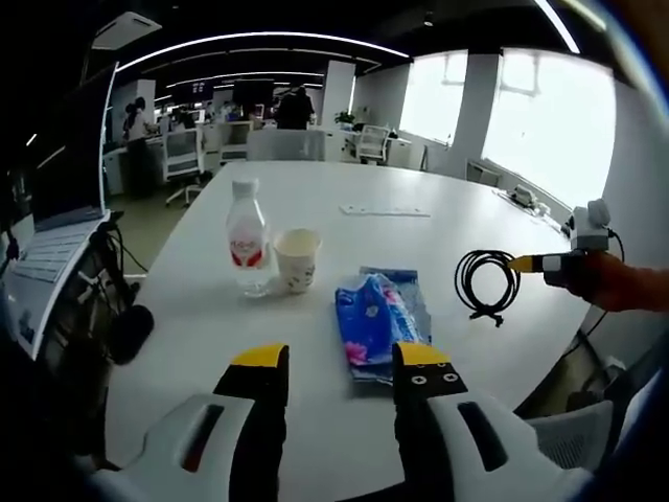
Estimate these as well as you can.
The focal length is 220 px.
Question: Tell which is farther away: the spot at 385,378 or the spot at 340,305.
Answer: The spot at 340,305.

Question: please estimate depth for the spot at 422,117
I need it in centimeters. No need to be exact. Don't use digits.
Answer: Three hundred forty-six centimetres.

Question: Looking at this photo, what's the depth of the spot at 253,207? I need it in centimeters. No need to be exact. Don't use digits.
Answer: Twenty-four centimetres.

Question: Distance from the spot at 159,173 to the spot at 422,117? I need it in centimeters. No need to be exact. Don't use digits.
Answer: Four hundred sixty-one centimetres.

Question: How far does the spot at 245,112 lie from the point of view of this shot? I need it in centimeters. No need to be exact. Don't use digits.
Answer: Two hundred thirty-eight centimetres.

